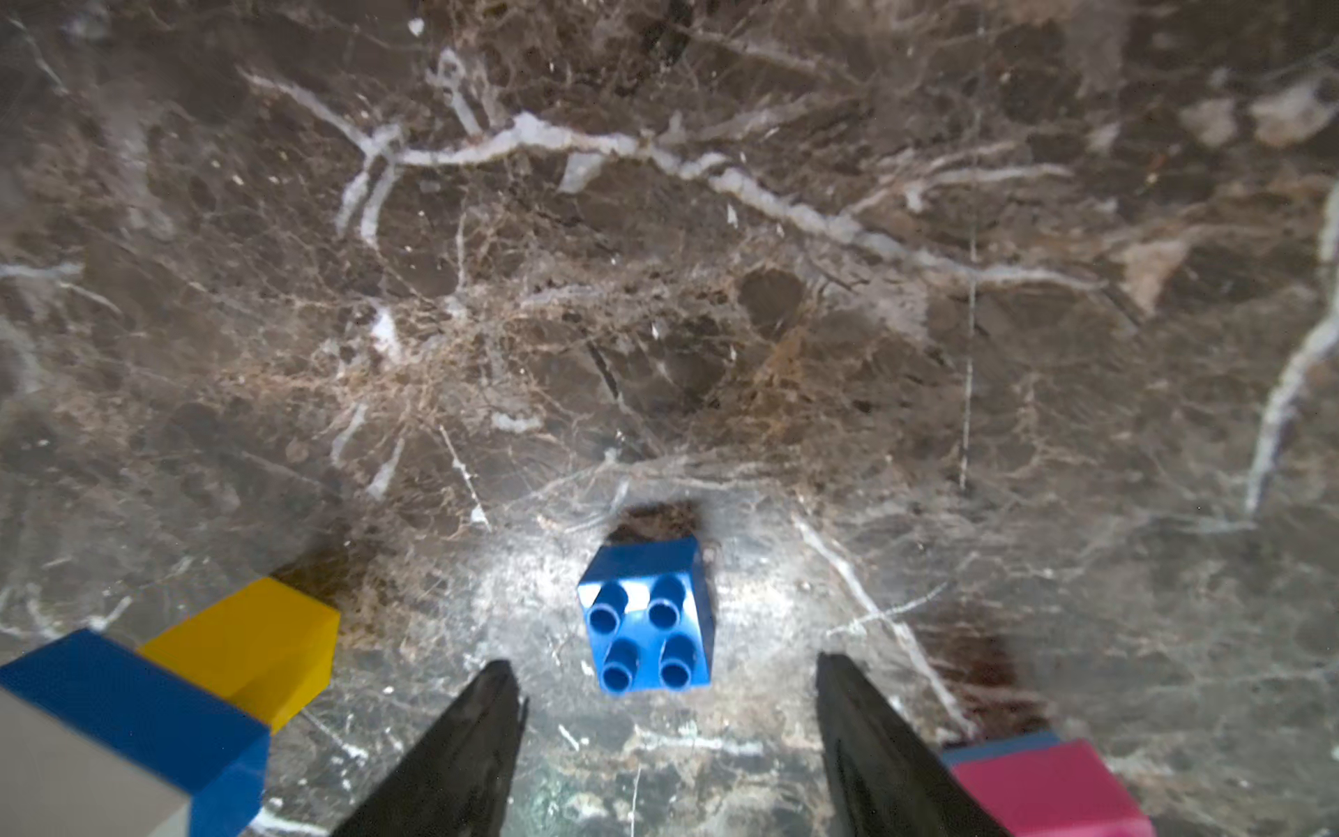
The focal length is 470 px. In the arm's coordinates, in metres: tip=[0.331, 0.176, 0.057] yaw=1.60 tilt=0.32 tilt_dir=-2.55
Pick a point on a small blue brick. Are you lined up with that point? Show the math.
Small blue brick: at (648, 616)
Spot straight below the gripper: (688, 604)
Error right in the image ≈ -0.009 m
Error up in the image ≈ -0.002 m
Image right, in the arm's axes = (cos(yaw), sin(yaw)) = (cos(1.60), sin(1.60)) = (-0.029, 1.000)
Image up, in the arm's axes = (-sin(yaw), cos(yaw)) = (-1.000, -0.029)
Move = error right · image right + error up · image up = -0.009 · (-0.029, 1.000) + (-0.002) · (-1.000, -0.029) = (0.002, -0.009) m
Goal = tip + move = (0.331, 0.176) + (0.002, -0.009) = (0.333, 0.167) m
Length of the move = √(0.002² + (-0.009)²) = 0.009 m
Lined up (within 0.02 m)? 0.009 < 0.02, so yes
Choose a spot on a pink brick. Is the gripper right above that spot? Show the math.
Pink brick: at (1043, 786)
Spot straight below the gripper: (688, 604)
Error right in the image ≈ 0.083 m
Error up in the image ≈ -0.029 m
Image right, in the arm's axes = (cos(yaw), sin(yaw)) = (cos(1.60), sin(1.60)) = (-0.029, 1.000)
Image up, in the arm's axes = (-sin(yaw), cos(yaw)) = (-1.000, -0.029)
Move = error right · image right + error up · image up = 0.083 · (-0.029, 1.000) + (-0.029) · (-1.000, -0.029) = (0.027, 0.084) m
Goal = tip + move = (0.331, 0.176) + (0.027, 0.084) = (0.358, 0.260) m
Length of the move = √(0.027² + 0.084²) = 0.088 m
Lined up (within 0.02 m)? 0.088 ≥ 0.02, so no
